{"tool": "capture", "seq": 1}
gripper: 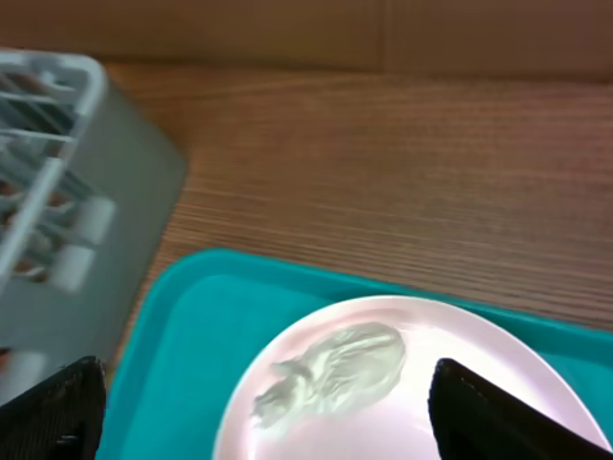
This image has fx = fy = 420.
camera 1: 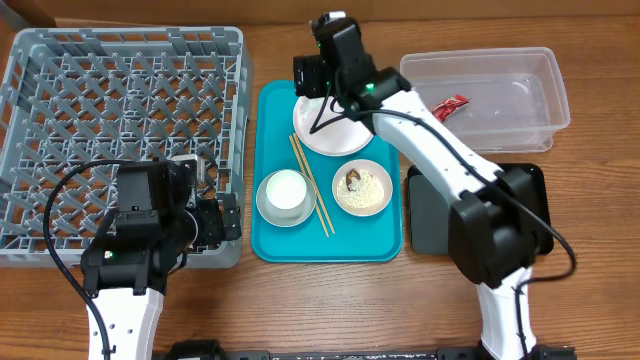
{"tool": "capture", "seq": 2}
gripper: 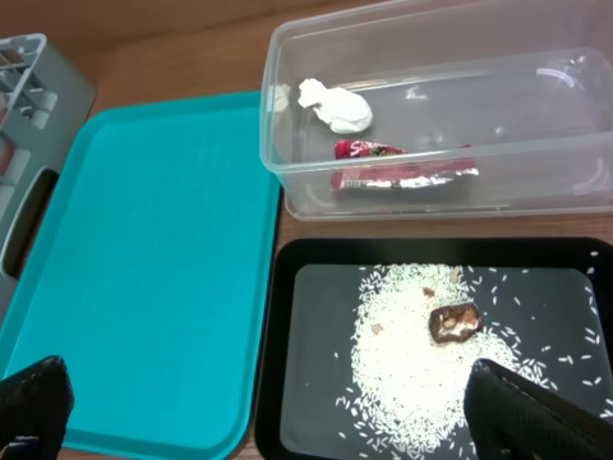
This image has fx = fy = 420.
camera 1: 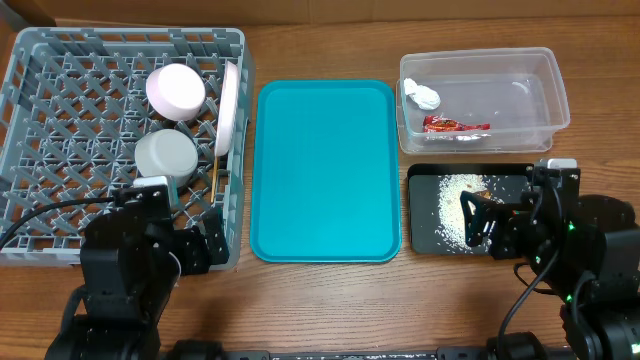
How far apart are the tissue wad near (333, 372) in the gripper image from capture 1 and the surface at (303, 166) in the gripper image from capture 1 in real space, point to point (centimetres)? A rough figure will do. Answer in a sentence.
Between the tissue wad near (333, 372) in the gripper image from capture 1 and the surface at (303, 166) in the gripper image from capture 1, the distance is 15 centimetres.
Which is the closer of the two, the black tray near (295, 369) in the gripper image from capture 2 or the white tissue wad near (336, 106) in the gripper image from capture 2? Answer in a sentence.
The nearer to the camera, of the black tray near (295, 369) in the gripper image from capture 2 and the white tissue wad near (336, 106) in the gripper image from capture 2, is the black tray.
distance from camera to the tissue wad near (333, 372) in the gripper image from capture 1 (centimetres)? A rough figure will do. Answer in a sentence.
From where the picture was taken, the tissue wad near (333, 372) in the gripper image from capture 1 is about 22 centimetres away.
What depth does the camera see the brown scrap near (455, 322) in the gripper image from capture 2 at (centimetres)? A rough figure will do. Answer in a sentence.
By my estimate, the brown scrap near (455, 322) in the gripper image from capture 2 is 34 centimetres from the camera.
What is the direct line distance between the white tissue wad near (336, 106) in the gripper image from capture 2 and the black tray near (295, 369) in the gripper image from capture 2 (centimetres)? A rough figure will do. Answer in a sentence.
Between the white tissue wad near (336, 106) in the gripper image from capture 2 and the black tray near (295, 369) in the gripper image from capture 2, the distance is 27 centimetres.
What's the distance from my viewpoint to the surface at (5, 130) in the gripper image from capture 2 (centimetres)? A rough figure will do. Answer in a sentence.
In camera coordinates, the surface at (5, 130) in the gripper image from capture 2 has a depth of 46 centimetres.
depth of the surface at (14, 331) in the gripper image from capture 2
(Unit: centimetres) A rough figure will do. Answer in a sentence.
The camera is separated from the surface at (14, 331) in the gripper image from capture 2 by 43 centimetres.
